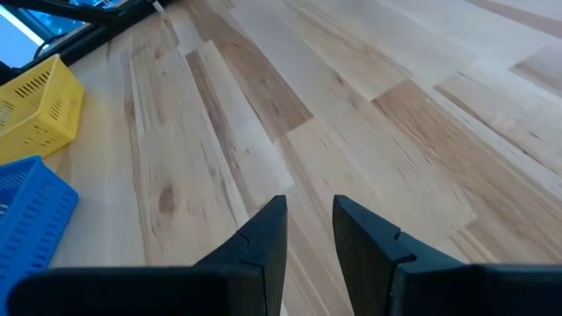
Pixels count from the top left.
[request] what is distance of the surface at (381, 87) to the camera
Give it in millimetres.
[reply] Approximately 244 millimetres.
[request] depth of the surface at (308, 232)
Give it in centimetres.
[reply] Approximately 19.7 centimetres.
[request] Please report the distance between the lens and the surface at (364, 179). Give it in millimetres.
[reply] Its depth is about 203 millimetres.
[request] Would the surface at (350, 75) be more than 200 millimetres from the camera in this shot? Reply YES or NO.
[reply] YES
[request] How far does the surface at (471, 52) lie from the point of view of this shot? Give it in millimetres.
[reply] The camera is 230 millimetres from the surface at (471, 52).
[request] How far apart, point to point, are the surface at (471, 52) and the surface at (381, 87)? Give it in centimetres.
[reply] They're about 7.5 centimetres apart.
